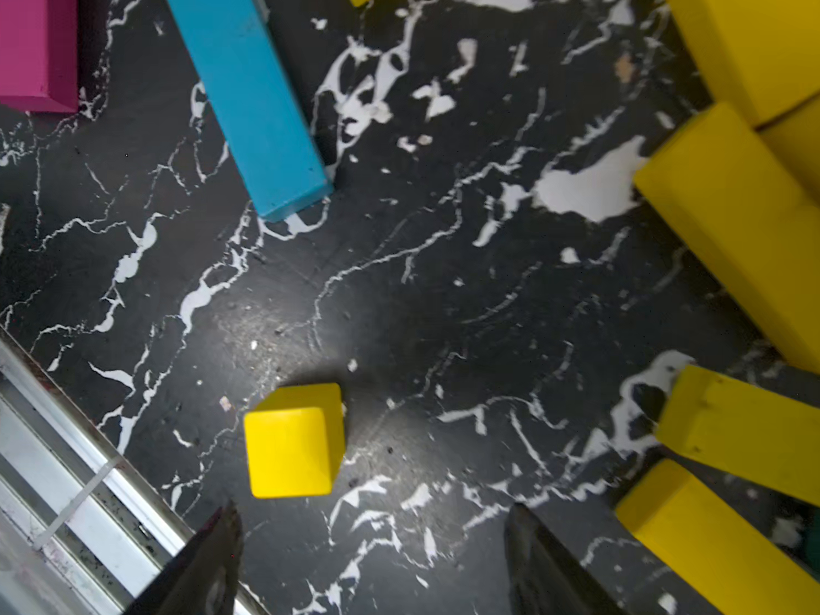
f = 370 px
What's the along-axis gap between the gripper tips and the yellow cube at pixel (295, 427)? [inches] 1.4
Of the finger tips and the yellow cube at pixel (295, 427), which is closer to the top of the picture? the yellow cube at pixel (295, 427)
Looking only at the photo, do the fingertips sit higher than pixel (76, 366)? no
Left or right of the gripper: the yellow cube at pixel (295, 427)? left
